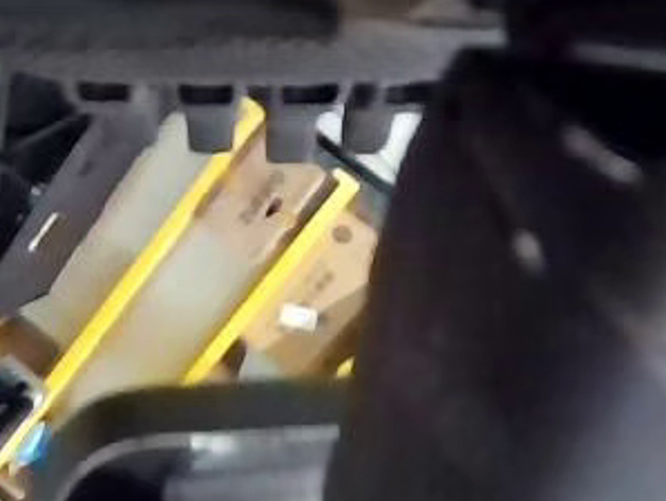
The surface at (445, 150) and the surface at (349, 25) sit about 1.7 cm from each other.
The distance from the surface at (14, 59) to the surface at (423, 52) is 4.4 cm.
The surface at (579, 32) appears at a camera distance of 5.3 cm.
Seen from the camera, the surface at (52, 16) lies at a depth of 5.9 cm.
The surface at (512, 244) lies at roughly 5.0 cm from the camera.
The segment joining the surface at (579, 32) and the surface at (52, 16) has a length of 4.5 cm.
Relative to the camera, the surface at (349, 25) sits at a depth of 6.3 cm.
